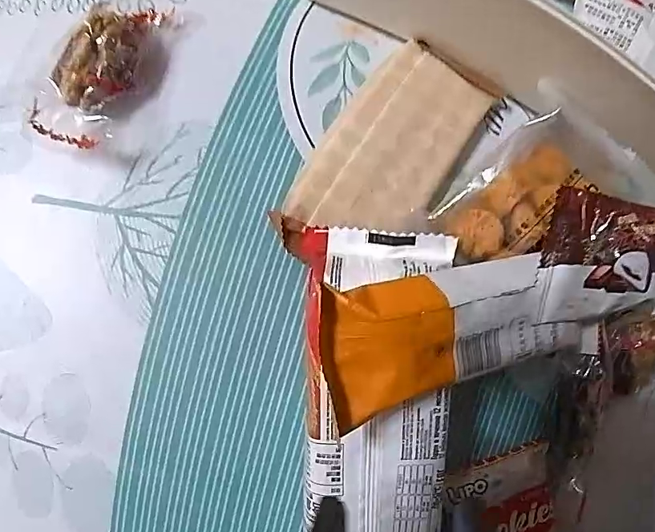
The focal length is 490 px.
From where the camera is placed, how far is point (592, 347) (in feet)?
0.658

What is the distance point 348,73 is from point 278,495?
0.225m

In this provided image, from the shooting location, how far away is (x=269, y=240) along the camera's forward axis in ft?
0.800

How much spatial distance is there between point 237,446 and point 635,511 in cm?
25.5

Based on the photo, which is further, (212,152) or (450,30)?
(212,152)

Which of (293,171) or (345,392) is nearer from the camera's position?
(345,392)

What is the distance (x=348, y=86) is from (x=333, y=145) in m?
0.042

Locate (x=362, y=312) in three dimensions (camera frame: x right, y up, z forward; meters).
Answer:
(0.012, -0.015, 0.163)

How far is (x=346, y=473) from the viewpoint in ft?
0.596

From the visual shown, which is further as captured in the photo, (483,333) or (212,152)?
(212,152)

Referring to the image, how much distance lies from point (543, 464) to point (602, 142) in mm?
177

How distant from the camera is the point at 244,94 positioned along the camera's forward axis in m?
0.251

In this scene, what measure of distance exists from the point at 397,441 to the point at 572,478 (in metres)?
0.142

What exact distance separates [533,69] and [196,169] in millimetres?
168

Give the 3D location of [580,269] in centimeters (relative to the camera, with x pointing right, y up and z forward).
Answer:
(9.8, 0.2, 17.6)

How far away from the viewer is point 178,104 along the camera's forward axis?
248 mm

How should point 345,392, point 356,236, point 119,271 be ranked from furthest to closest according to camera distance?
point 119,271 > point 356,236 > point 345,392

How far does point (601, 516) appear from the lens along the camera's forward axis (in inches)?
9.60

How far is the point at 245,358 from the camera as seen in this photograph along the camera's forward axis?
9.34 inches

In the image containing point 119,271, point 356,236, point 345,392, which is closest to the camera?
point 345,392

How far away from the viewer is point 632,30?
0.204 meters

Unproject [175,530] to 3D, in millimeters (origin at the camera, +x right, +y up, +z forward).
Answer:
(-85, -133, 226)

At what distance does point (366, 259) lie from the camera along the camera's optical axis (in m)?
0.202
